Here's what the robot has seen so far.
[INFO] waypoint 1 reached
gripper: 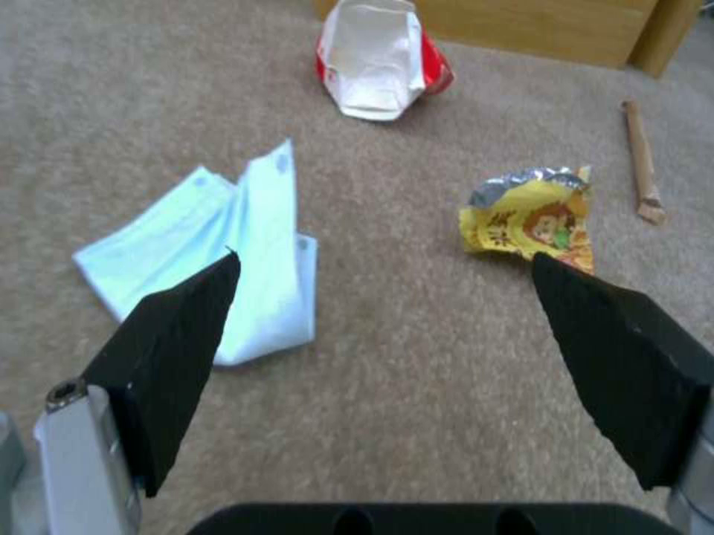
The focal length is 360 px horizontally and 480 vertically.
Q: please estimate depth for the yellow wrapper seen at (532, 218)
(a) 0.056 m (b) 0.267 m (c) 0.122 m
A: b
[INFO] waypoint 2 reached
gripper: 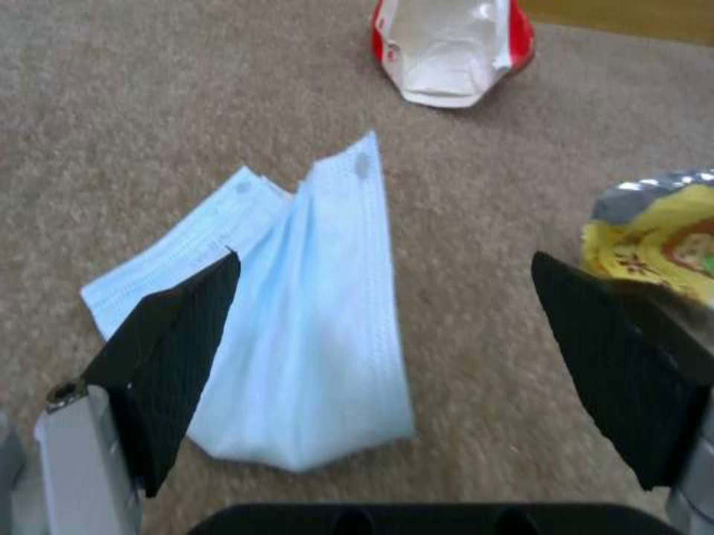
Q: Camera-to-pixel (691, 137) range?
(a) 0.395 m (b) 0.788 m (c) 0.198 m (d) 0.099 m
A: a
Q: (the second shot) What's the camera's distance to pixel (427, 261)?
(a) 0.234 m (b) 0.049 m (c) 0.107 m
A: a
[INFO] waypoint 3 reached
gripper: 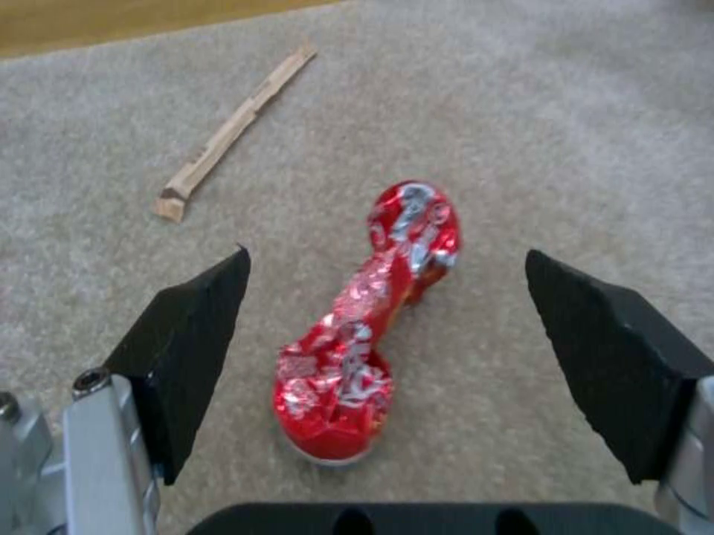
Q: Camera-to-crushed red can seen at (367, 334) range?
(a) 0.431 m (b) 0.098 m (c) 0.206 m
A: c
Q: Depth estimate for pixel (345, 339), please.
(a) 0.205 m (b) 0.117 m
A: a
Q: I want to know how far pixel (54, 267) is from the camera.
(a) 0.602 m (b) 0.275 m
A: b
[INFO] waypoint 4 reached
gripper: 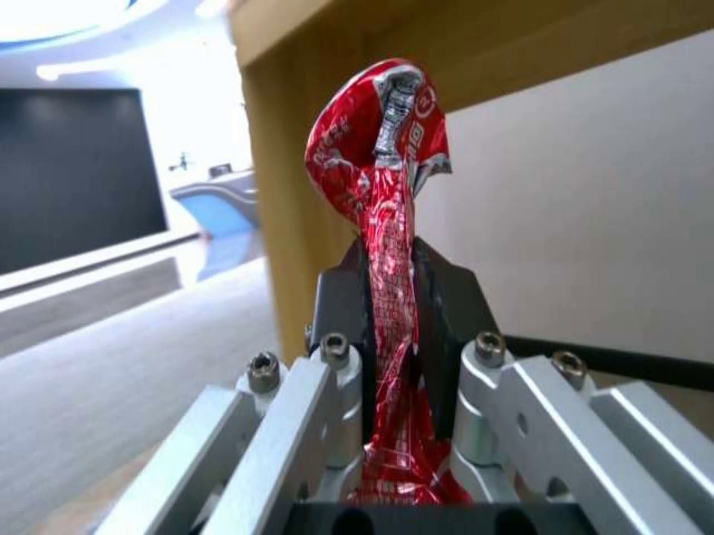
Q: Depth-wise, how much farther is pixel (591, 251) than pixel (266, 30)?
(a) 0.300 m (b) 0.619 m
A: a
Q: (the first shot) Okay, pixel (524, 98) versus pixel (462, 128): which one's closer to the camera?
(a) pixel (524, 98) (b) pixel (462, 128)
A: b
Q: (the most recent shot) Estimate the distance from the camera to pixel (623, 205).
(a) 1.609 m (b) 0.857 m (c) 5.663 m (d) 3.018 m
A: b
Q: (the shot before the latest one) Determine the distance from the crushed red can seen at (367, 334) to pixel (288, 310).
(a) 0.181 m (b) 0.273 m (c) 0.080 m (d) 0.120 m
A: c
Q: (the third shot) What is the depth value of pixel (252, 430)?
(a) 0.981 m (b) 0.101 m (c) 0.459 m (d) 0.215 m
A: d
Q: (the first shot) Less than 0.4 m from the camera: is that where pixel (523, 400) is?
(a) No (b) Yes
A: b
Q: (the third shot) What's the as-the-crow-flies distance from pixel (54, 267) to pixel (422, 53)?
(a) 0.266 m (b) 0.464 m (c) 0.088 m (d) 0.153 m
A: b
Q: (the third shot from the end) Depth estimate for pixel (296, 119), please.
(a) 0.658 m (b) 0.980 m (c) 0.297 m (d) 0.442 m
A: c
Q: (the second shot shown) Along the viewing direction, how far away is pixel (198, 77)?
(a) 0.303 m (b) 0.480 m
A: a
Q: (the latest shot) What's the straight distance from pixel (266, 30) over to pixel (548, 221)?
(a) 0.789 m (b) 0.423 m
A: a
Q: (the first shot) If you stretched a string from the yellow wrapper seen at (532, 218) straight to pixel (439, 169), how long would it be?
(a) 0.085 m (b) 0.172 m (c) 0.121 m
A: c
